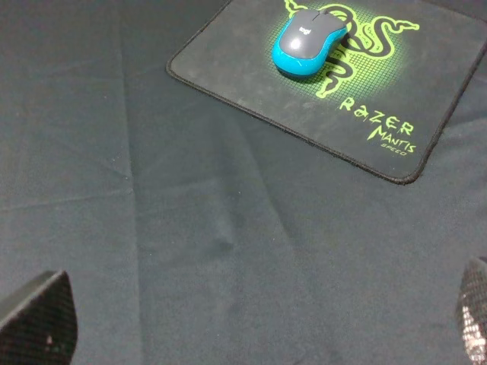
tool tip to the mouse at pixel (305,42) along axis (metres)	0.36
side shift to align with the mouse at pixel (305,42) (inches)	right by 2
